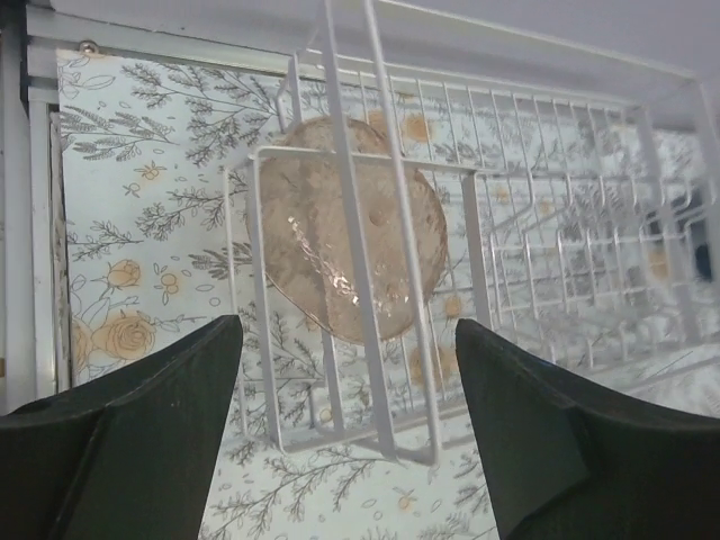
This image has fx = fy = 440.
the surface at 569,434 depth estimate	2.9 inches
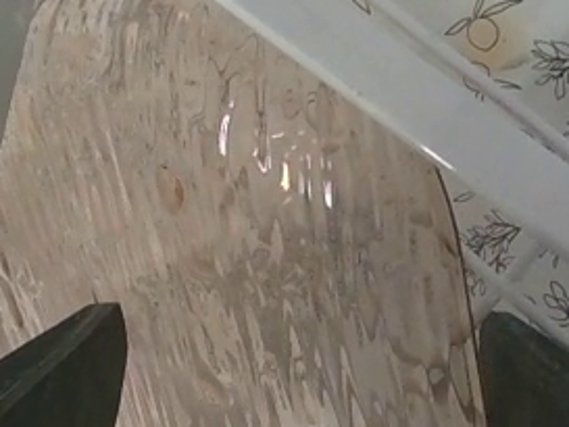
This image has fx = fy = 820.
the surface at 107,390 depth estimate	5.4 inches
